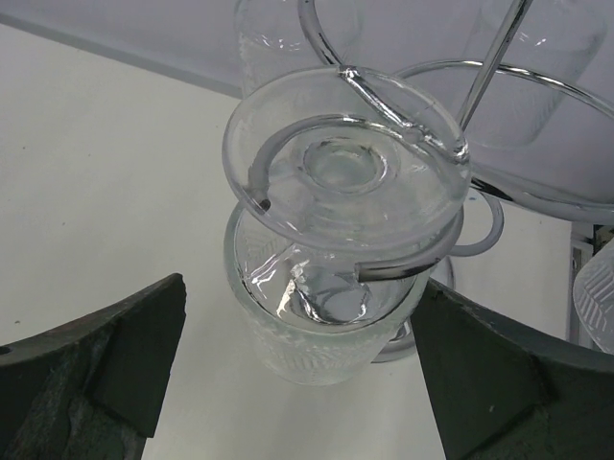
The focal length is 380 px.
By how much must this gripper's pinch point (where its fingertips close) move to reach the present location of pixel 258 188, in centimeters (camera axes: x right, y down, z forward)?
(-0.7, -3.0, -6.3)

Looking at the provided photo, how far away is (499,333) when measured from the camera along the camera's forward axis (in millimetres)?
88

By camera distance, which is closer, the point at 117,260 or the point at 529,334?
the point at 529,334

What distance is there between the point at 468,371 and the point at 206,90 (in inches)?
17.23

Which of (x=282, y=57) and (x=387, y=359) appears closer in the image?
(x=282, y=57)

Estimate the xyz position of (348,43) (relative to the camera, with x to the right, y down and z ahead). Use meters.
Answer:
(0.042, -0.189, 0.372)

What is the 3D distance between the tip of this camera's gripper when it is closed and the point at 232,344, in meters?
0.17

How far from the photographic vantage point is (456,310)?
10.5 centimetres

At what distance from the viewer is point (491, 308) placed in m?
0.32

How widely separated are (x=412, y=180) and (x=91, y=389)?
0.09 metres

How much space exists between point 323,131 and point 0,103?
49.7 cm

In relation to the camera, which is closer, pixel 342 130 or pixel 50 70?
pixel 342 130

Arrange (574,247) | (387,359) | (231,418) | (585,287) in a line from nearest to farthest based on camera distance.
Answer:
(585,287), (231,418), (387,359), (574,247)

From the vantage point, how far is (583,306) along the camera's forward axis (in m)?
0.16

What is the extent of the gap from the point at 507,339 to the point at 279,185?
0.06m

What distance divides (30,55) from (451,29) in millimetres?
498

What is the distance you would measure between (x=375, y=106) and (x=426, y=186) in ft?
0.09

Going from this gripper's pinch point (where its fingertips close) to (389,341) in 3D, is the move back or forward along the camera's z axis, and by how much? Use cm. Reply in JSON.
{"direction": "forward", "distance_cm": 13.6}

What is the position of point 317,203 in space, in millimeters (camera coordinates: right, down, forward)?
(2, -7, 84)

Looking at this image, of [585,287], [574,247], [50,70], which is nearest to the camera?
[585,287]

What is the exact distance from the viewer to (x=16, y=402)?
0.198ft

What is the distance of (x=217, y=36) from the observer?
0.43 meters

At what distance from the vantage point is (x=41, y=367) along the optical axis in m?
0.07

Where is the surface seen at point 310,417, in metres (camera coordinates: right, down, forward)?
(0.002, 0.133, 0.269)

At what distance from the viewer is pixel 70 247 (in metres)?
0.33

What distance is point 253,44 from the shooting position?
187mm

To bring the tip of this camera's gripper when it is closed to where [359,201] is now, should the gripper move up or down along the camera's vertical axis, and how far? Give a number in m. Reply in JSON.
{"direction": "up", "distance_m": 0.027}
